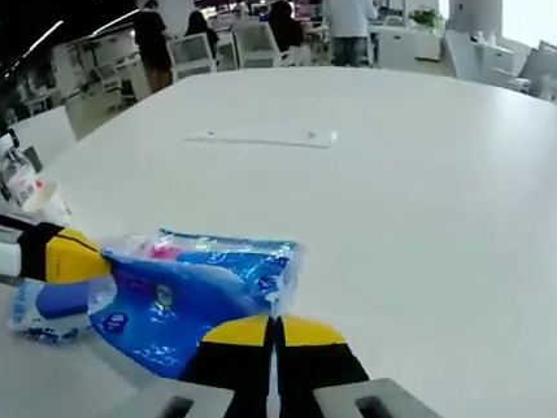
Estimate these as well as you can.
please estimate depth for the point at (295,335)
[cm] 9.2 cm
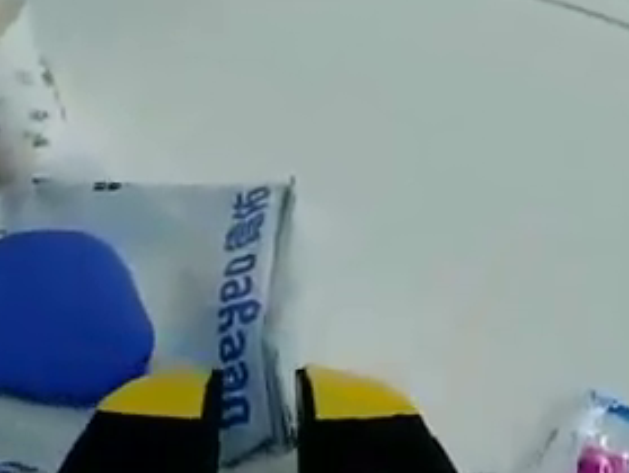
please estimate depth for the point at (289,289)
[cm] 16.7 cm
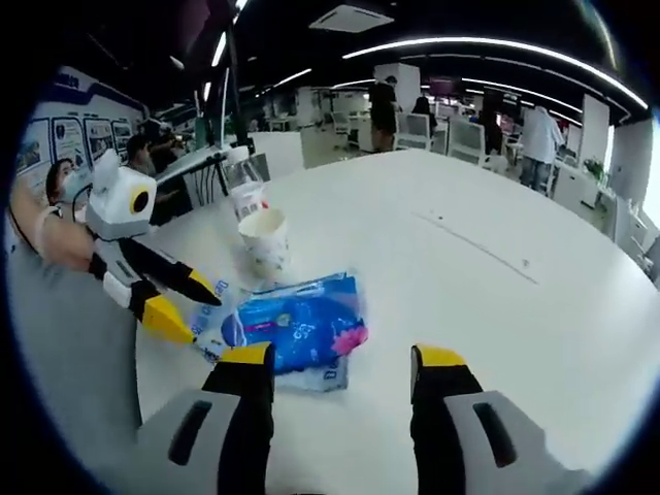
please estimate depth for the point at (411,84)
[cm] 369.9 cm
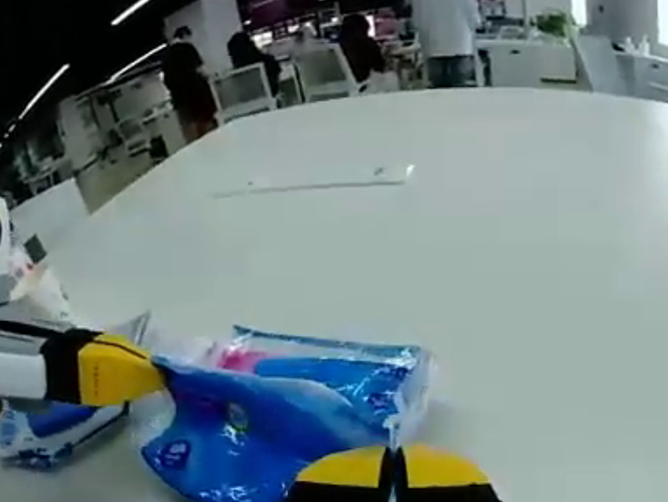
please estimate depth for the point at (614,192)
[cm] 30.0 cm
